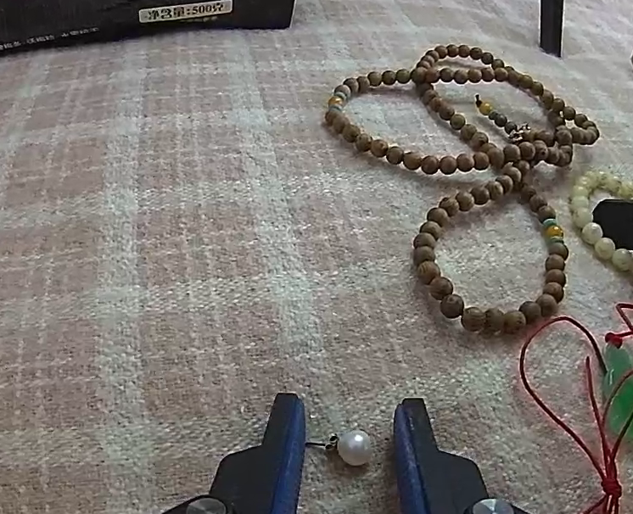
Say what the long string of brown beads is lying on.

The string of brown beads is lying on a checked cloth.

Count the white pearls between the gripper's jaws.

There is one white pearl between the jaws.

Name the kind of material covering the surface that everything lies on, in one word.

Fabric

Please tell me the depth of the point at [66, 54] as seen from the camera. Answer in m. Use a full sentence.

The scene depth at the point at [66, 54] is 0.221 m.

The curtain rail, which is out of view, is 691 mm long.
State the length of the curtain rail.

691 mm

